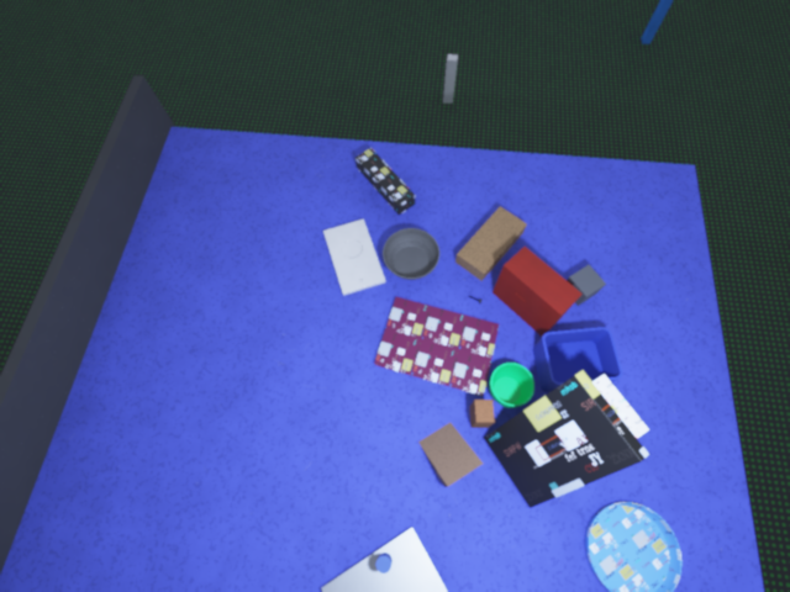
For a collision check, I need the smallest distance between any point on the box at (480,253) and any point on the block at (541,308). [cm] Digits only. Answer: 2.8
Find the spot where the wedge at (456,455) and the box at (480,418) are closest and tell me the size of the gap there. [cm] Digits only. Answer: 2.3
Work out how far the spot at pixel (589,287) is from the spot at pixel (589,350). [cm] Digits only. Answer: 10.8
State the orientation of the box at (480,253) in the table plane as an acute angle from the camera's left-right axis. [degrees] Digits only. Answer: 49
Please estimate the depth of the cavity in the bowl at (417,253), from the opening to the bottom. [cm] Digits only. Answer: 3.5
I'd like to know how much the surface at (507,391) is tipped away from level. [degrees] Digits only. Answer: 0
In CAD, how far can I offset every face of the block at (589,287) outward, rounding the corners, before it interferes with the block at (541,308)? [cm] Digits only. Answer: 4.0
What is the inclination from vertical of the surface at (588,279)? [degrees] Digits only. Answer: 90
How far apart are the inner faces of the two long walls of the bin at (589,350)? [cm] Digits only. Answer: 7.8
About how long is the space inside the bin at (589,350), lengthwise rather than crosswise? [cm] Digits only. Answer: 10.5
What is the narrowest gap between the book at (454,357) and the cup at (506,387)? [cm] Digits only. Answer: 0.8
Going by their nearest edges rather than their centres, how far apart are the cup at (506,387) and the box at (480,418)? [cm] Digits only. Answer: 1.0
